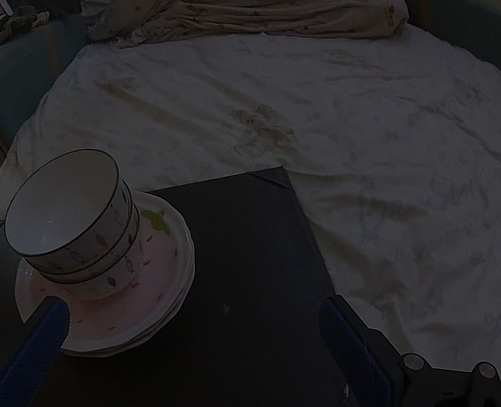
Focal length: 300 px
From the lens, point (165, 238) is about 30.9 cm away.
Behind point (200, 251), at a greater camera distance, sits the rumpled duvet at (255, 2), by 55.0 cm.
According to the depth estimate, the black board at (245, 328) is 26.6 cm from the camera.
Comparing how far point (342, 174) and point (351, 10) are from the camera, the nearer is point (342, 174).
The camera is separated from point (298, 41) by 80.3 cm.
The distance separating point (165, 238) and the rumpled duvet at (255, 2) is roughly 93.0 cm.
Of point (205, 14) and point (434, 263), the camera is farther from point (205, 14).
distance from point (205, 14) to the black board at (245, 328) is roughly 102.2 cm
